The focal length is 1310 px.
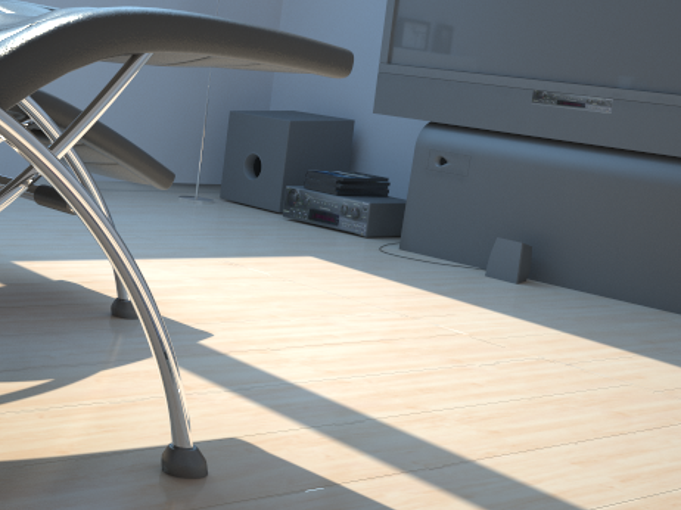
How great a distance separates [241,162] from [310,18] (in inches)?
33.1

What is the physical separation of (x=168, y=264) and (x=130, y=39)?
2.16 m

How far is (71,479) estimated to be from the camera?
1.95m

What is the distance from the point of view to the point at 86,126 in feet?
6.13

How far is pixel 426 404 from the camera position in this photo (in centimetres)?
271

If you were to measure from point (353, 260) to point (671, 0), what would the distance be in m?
1.35

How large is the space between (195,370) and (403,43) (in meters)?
2.61

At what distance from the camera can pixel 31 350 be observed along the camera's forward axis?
106 inches

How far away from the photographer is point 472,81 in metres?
4.84

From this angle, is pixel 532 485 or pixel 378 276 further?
pixel 378 276

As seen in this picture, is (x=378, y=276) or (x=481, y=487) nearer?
(x=481, y=487)

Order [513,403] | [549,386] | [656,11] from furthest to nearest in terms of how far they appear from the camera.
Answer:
1. [656,11]
2. [549,386]
3. [513,403]

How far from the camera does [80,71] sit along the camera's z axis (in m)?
5.52

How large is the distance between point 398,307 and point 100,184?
7.65ft

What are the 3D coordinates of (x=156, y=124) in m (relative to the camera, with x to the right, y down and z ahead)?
(-0.83, -0.59, 5.88)

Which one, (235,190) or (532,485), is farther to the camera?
(235,190)

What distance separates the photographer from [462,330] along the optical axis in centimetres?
356

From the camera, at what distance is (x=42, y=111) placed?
2.86m

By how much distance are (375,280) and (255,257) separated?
0.43m

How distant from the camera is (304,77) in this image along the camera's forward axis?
6183 millimetres

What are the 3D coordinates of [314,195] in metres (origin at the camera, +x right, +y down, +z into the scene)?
(-0.11, -0.25, 5.37)

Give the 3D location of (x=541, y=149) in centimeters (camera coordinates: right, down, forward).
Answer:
(70, -37, 467)

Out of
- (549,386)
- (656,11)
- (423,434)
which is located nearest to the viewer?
(423,434)
